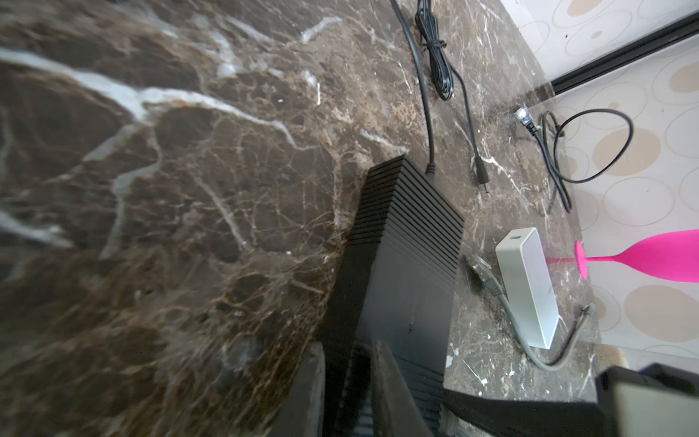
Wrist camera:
1. Project the fingertip-to-small white box at pixel [518, 251] vector onto the approach axis: how long is it? Round it.
0.13 meters.
2. What lateral offset do the fingertips have to make up to be aligned with the small white box at pixel [518, 251]? Round it.
Right: 0.17 meters.
